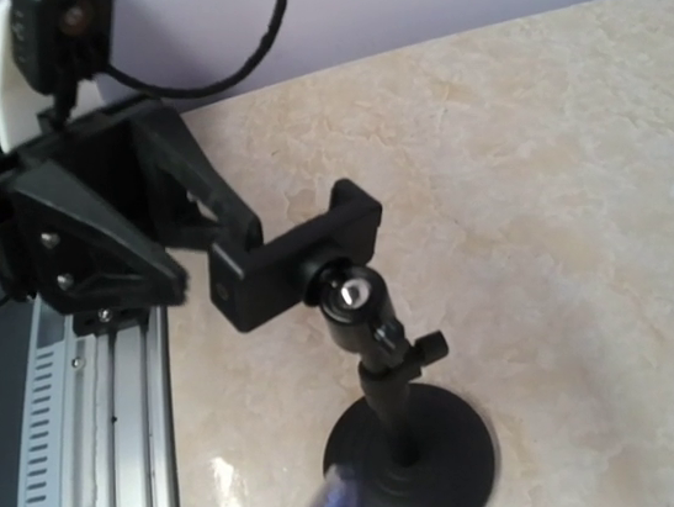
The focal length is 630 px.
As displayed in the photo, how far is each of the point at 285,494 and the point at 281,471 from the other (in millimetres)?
16

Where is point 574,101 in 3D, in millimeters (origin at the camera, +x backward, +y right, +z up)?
(-579, 230, 147)

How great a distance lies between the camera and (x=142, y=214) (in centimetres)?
28.7

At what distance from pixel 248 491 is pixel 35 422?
0.651ft

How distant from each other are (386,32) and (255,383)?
45.4 cm

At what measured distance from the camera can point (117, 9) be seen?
2.054 feet

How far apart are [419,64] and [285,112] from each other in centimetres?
15.3

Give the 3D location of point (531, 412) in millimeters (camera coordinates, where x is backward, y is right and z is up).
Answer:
(-409, 132, -107)

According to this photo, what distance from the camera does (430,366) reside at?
444 mm

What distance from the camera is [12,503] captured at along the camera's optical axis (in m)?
0.43

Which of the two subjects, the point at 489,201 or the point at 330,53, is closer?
the point at 489,201

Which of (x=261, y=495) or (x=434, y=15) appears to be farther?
(x=434, y=15)

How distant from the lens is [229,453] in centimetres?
43.2

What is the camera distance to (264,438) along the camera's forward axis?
1.427 ft

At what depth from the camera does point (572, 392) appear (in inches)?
16.19

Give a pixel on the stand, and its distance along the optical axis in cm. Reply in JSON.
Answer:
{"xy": [410, 458], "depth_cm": 37.9}

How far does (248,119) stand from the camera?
2.151 ft

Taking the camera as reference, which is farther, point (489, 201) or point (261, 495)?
point (489, 201)
